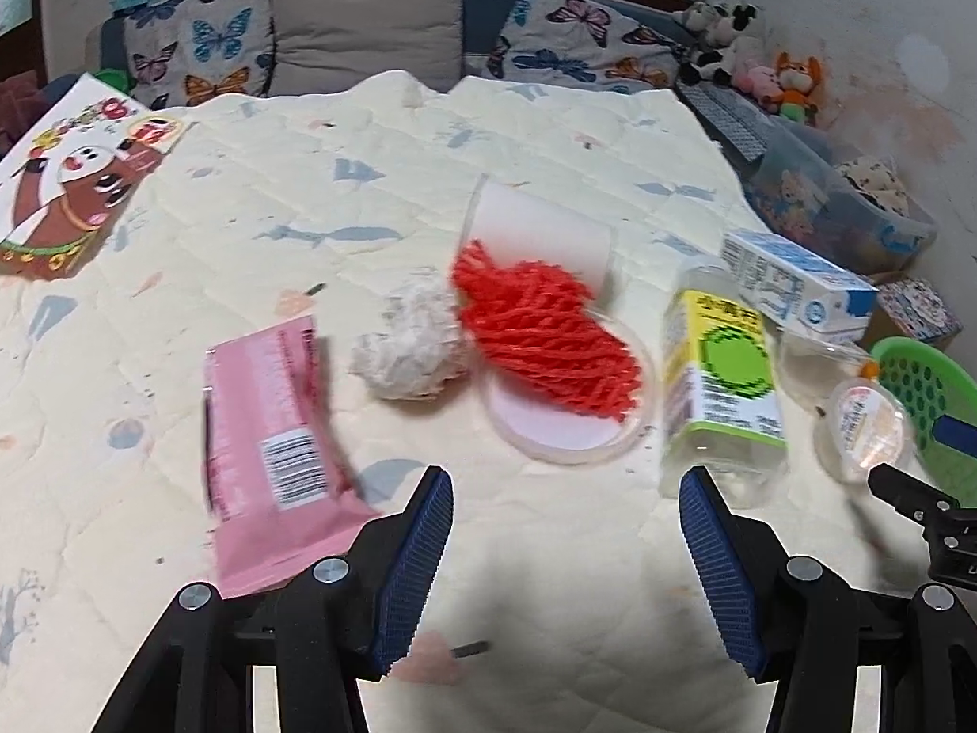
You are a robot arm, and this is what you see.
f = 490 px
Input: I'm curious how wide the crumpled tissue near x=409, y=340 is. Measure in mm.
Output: ~52 mm
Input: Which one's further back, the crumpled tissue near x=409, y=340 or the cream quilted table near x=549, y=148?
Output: The cream quilted table
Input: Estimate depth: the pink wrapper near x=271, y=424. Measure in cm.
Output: ~17.1 cm
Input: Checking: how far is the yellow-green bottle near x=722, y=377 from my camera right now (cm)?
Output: ~22.5 cm
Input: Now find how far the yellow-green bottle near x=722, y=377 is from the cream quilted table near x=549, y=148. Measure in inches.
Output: ~12.4 in
